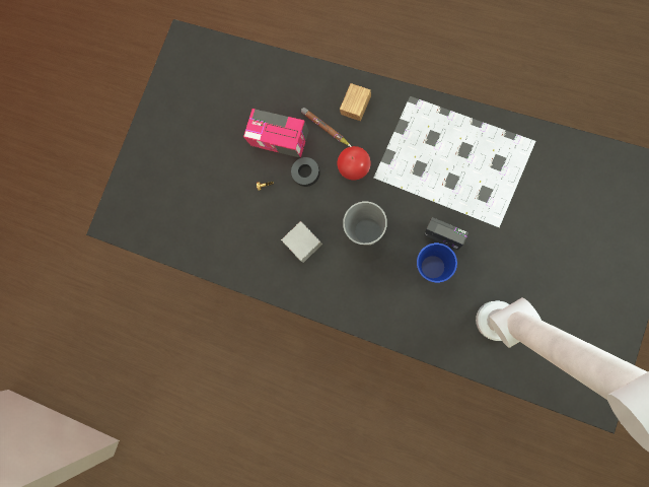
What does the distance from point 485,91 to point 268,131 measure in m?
1.063

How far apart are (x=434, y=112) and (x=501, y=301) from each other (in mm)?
450

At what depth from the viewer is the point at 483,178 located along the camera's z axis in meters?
1.077

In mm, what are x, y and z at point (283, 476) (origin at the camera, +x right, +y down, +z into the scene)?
(-146, 826, 1725)

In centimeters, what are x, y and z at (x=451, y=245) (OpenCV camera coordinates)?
(27.2, 0.3, 103.8)

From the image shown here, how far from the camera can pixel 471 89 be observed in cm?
181.7

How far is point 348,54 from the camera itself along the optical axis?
1906 millimetres

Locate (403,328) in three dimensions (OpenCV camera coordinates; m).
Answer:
(0.171, 0.184, 1.058)

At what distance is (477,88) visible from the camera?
5.953 ft

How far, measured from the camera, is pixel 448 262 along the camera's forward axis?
3.334 ft

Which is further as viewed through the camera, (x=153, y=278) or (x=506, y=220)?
(x=153, y=278)

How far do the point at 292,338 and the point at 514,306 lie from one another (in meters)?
1.067

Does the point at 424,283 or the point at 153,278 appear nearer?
the point at 424,283

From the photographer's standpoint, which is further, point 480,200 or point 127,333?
point 127,333

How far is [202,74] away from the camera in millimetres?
1210

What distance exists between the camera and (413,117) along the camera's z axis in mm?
1119

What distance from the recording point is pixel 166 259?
1.158m

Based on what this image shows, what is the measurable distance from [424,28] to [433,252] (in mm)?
1205

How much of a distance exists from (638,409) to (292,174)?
0.828 metres

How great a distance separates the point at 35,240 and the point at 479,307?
1792 mm

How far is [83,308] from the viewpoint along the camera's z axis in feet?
6.296
